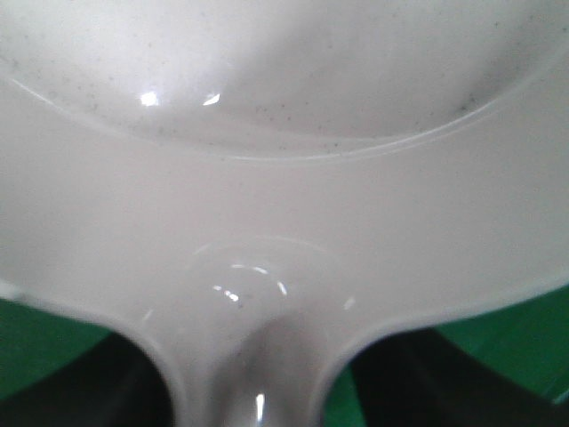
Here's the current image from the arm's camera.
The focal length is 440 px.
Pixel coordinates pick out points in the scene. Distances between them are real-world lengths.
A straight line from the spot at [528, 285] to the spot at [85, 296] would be 11.6 cm long.
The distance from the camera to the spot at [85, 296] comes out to 9.8 cm.
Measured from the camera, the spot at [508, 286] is 11.4 cm away.
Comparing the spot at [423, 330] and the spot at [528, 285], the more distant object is the spot at [528, 285].
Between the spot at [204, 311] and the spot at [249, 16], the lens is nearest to the spot at [204, 311].
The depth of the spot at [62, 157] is 10.9 cm.
